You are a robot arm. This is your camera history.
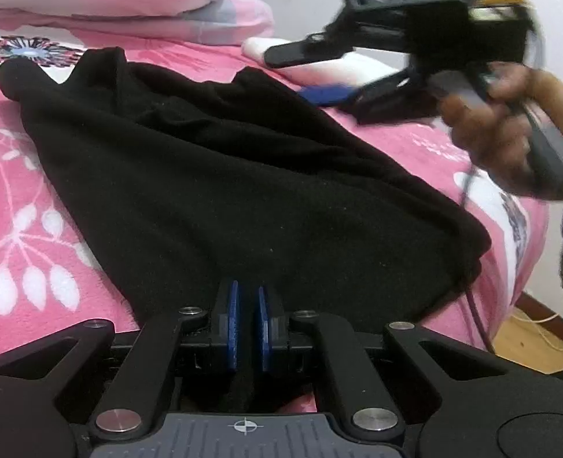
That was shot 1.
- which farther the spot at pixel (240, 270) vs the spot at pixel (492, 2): the spot at pixel (492, 2)
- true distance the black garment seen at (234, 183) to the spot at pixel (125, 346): 13 cm
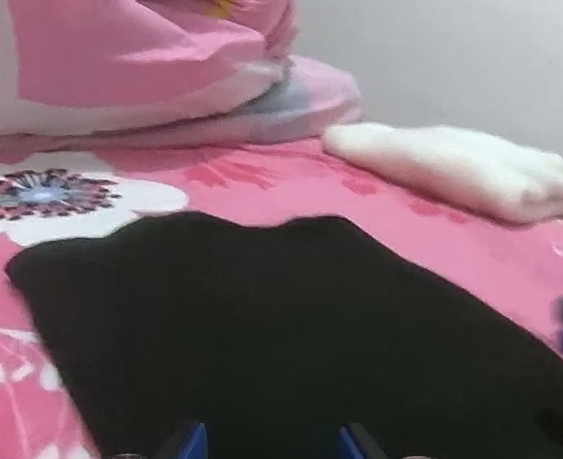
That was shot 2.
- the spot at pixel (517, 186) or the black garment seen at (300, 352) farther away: the spot at pixel (517, 186)
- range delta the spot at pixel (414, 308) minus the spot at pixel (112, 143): -28 cm
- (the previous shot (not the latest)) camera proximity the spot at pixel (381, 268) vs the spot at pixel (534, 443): the spot at pixel (534, 443)
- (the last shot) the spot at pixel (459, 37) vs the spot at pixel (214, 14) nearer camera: the spot at pixel (214, 14)
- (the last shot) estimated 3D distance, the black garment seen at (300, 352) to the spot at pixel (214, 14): 53 cm
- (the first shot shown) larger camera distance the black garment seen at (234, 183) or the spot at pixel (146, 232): the black garment seen at (234, 183)
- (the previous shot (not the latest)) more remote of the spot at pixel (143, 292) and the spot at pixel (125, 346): the spot at pixel (143, 292)
